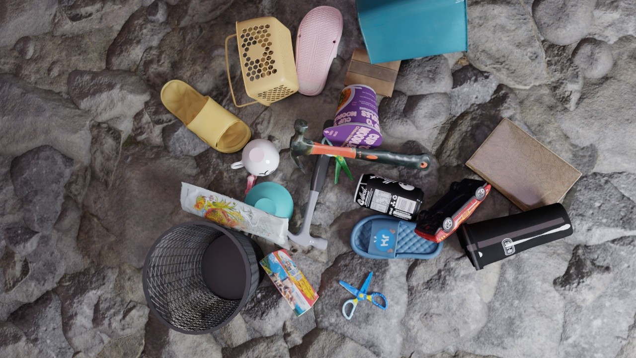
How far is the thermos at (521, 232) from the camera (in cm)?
98.0
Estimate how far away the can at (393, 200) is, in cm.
104.6
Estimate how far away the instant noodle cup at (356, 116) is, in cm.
105.4
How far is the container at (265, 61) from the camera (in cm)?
109.2
